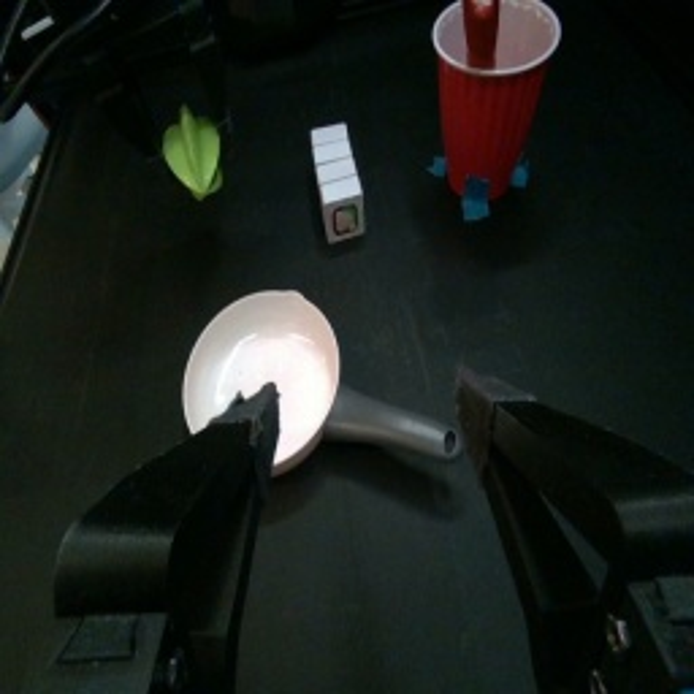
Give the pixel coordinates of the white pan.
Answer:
(264,367)

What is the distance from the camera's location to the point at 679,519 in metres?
0.071

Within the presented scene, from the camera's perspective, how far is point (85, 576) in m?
0.070

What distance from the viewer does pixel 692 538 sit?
0.070m

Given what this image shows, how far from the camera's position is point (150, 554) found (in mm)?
70

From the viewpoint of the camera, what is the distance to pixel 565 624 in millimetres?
99
